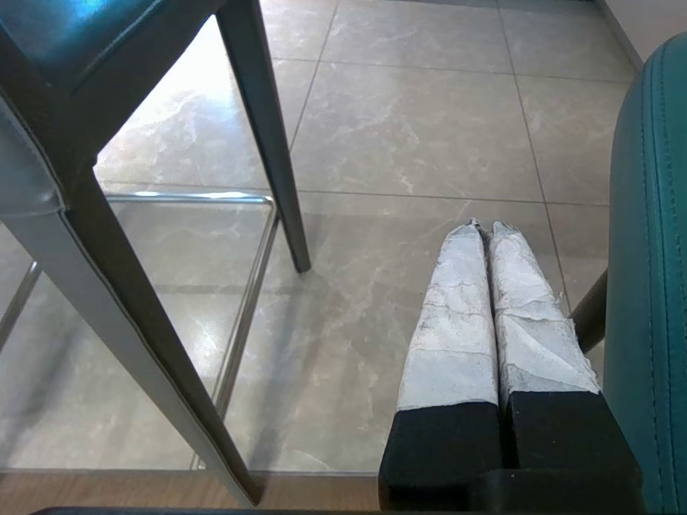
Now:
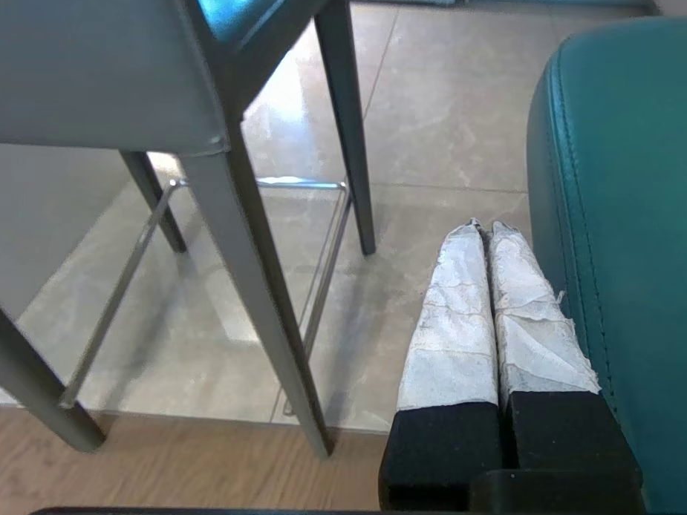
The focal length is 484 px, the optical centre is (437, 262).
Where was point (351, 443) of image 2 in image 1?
[281, 488]
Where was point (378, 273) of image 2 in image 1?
[313, 292]
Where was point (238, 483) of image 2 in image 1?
out of view
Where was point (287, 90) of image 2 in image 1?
[216, 87]
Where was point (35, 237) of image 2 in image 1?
out of view
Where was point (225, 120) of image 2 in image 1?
[54, 175]
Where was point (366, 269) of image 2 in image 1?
[300, 287]
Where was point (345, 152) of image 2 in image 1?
[267, 166]
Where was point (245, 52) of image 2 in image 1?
[94, 76]
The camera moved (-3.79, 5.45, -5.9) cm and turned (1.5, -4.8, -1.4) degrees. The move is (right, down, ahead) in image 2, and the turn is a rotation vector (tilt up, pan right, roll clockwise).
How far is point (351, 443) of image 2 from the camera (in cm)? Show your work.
Same point in image 1: (281, 488)
Lens distortion: small
With the camera's turn undone = (281, 488) rotated by (-1.5, 4.8, 1.4) degrees = (318, 495)
Parallax in y = 495 − 443 = 52 px
Pixels from centre = 495 − 262 = 233 px
Depth = (focal length × move down − pixels from centre × move ahead) ÷ parallax = (484 × 5.45 − 233 × (-5.9)) ÷ 52 = (2637.8 − (-1374.7)) ÷ 52 = 4012.5 ÷ 52 = 77.2 cm
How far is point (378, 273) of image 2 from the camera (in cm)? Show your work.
Same point in image 1: (313, 292)
Lens distortion: small
With the camera's turn undone = (313, 292) rotated by (-1.5, 4.8, 1.4) degrees = (354, 302)
Parallax in y = 302 − 273 = 29 px
Pixels from centre = 302 − 262 = 40 px
Depth = (focal length × move down − pixels from centre × move ahead) ÷ parallax = (484 × 5.45 − 40 × (-5.9)) ÷ 29 = (2637.8 − (-236)) ÷ 29 = 2873.8 ÷ 29 = 99.1 cm
